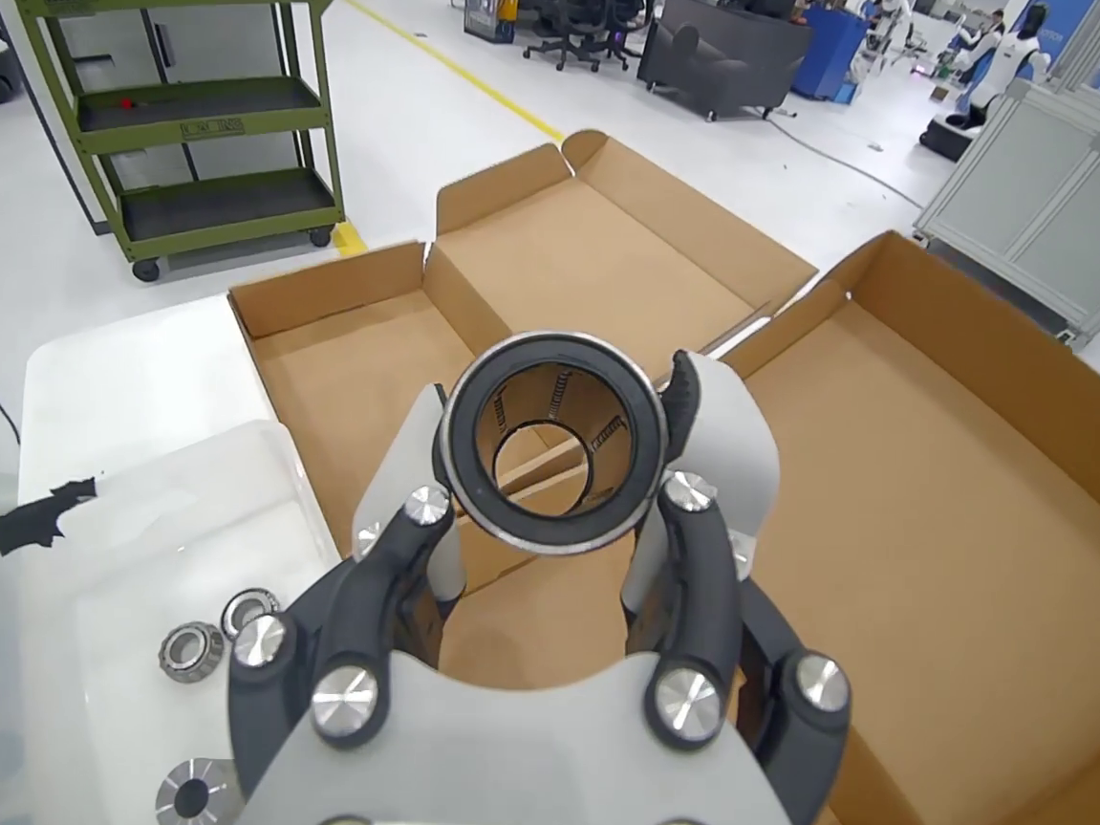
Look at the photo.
Question: If the image were flipped only top to bottom, which side of the green cart seen at x=155, y=223 would the large black-lined linear bearing seen at x=575, y=384 be on, right or left?
Answer: right

Question: Wedging a spacer between the large black-lined linear bearing seen at x=575, y=384 and the green cart seen at x=155, y=223, should it be placed just right or left of the large black-lined linear bearing seen at x=575, y=384 in the image?
Answer: left

Question: Turn the image a quarter turn anticlockwise: which of the green cart seen at x=155, y=223 or the large black-lined linear bearing seen at x=575, y=384 is then nearer the right-hand edge?
Answer: the large black-lined linear bearing

